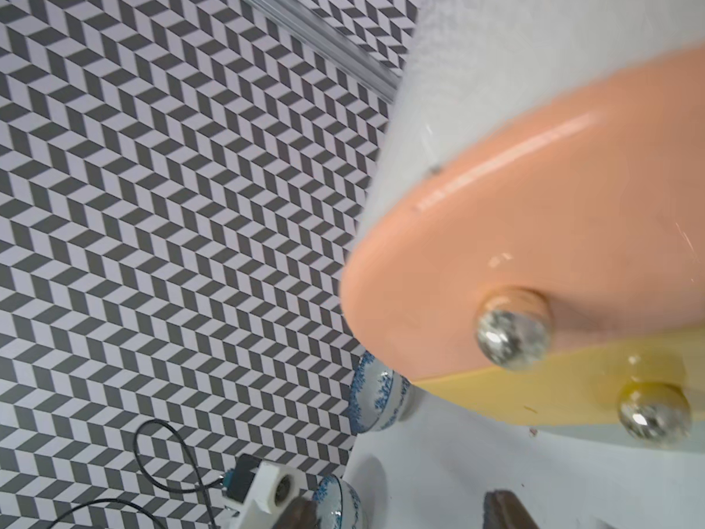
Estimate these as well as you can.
the point at (x=251, y=377) range from camera (centimetres): 62.7
the point at (x=271, y=422) vs the point at (x=25, y=247) depth delta (centimetres): 12.2
the point at (x=377, y=514) camera distance (centimetres): 44.4
